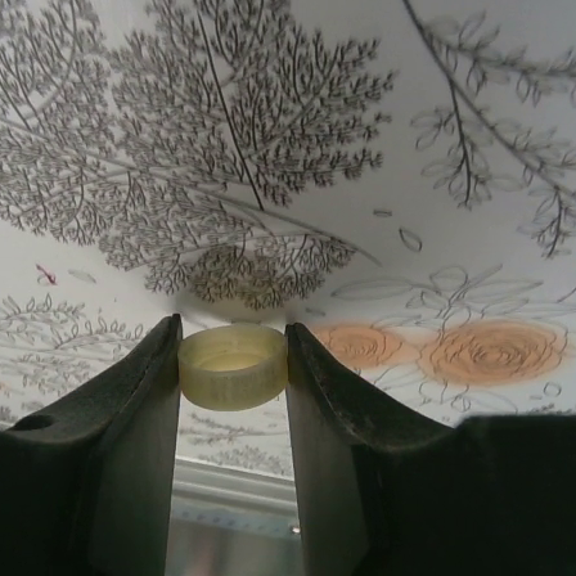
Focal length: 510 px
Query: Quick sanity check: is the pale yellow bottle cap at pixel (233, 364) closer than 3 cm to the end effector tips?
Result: yes
